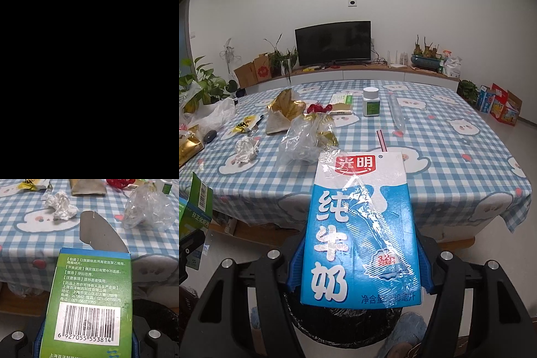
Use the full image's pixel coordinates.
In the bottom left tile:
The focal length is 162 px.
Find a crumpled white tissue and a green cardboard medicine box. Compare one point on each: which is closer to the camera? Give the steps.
Crumpled white tissue: pixel (60, 204), depth: about 27.9 cm
Green cardboard medicine box: pixel (89, 304), depth: about 8.4 cm
Compare the depths: 8.4 < 27.9
Answer: green cardboard medicine box
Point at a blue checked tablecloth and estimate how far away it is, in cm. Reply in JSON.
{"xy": [2, 231], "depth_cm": 26.4}
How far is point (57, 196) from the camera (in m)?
0.28
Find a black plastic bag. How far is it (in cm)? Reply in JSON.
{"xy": [173, 318], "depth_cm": 39.0}
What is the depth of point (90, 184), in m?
0.32
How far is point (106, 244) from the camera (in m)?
0.12
